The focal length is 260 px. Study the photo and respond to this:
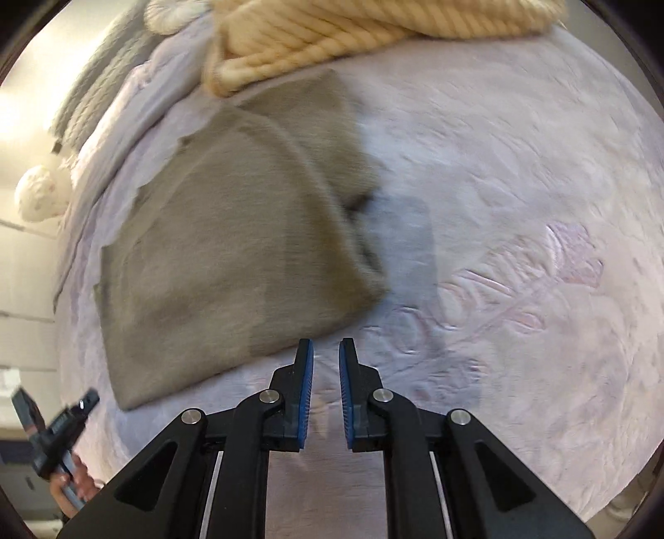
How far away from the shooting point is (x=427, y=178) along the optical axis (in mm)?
145

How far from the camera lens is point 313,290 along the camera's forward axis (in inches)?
5.95

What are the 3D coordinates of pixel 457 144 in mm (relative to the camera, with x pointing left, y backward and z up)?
(-86, -141, 95)

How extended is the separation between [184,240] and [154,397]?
17.0cm

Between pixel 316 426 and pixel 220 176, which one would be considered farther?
pixel 220 176

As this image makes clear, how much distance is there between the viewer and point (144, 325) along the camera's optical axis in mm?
223

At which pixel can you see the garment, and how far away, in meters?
[233, 265], 0.175 meters

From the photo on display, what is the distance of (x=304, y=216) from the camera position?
159 mm

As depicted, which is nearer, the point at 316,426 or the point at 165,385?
the point at 316,426

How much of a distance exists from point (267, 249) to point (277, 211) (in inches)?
1.06

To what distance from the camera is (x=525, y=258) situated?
11.2 centimetres

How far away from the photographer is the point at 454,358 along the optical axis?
116mm

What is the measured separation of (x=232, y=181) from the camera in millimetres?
190

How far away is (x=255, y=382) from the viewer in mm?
160

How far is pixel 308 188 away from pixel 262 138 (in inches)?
3.11

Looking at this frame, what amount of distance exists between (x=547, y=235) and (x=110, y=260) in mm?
505

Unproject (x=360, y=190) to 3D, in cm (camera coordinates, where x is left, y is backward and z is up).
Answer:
(-1.9, -14.9, 5.7)

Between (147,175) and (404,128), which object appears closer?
(404,128)
